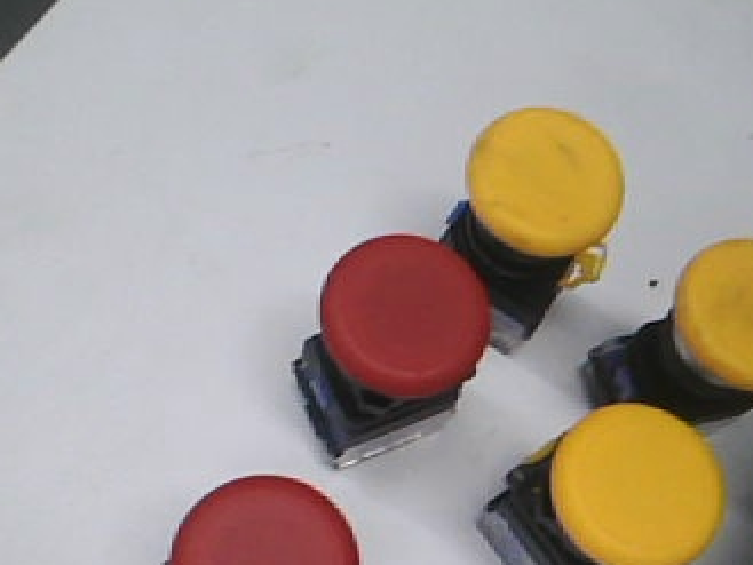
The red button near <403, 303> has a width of 3.7 centimetres.
